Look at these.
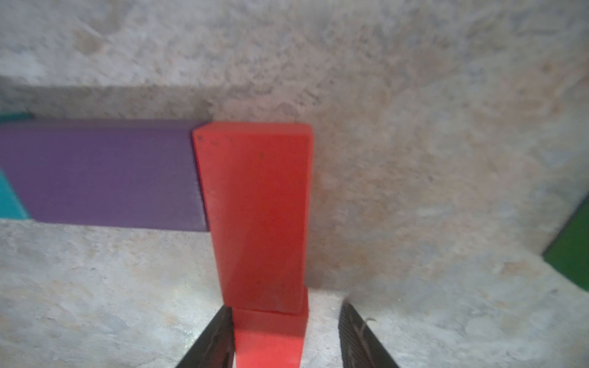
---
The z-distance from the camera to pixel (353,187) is 0.07m.
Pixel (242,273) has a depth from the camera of 0.07m.
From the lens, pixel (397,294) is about 0.09m away.
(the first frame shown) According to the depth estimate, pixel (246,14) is 0.05m from the camera.
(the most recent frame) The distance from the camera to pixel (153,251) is 0.09m.
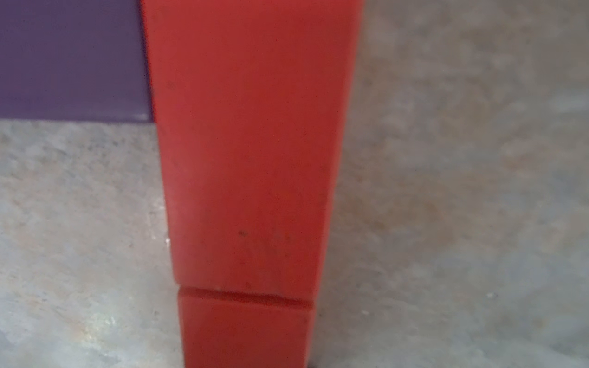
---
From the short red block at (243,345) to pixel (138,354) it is 0.05m.
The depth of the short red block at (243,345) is 0.07m.
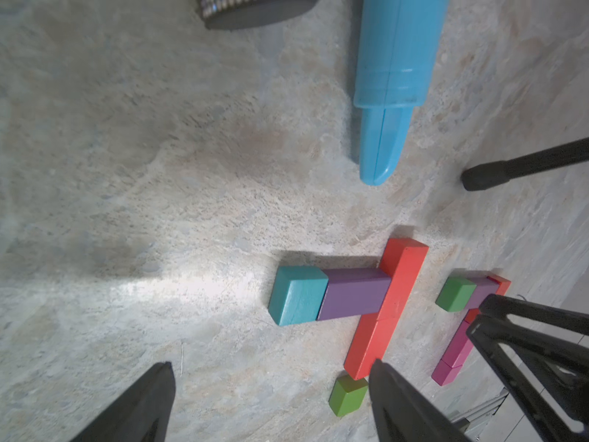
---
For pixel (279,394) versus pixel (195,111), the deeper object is pixel (279,394).
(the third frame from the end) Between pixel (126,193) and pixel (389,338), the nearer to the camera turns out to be pixel (126,193).
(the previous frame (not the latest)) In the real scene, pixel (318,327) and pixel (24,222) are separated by 0.08m, point to point.
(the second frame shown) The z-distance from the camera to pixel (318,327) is 0.09m.
